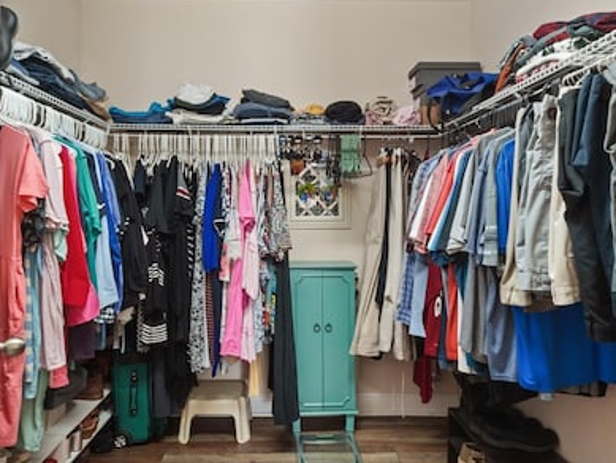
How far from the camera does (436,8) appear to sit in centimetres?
301

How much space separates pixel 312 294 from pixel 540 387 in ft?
4.71

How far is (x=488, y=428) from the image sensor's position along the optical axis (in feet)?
6.91

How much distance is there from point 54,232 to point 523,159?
156 centimetres

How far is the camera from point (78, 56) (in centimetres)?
285

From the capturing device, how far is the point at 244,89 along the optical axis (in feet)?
9.57

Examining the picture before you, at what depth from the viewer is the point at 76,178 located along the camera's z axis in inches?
70.1

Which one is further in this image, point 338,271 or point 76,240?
point 338,271

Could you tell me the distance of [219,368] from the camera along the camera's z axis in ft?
8.49

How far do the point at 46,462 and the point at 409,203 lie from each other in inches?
83.1

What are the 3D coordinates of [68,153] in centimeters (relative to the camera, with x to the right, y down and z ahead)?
(-92, -30, 174)

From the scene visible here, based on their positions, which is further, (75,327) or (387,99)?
(387,99)

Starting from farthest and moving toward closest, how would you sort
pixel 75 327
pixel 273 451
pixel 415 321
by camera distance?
pixel 273 451 → pixel 415 321 → pixel 75 327

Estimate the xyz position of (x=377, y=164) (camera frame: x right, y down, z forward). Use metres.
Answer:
(0.40, -0.39, 2.71)

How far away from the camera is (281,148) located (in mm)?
2750

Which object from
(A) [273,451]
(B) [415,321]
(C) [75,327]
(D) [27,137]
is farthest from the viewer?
(A) [273,451]

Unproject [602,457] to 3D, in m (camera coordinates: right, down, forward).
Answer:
(1.09, 0.84, 1.81)

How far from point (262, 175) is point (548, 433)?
1814 millimetres

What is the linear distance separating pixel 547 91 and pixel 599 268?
74 cm

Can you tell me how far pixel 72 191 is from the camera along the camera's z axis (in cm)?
171

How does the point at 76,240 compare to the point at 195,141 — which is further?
the point at 195,141

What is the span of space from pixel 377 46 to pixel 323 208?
1099 mm

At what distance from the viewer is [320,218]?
3019mm
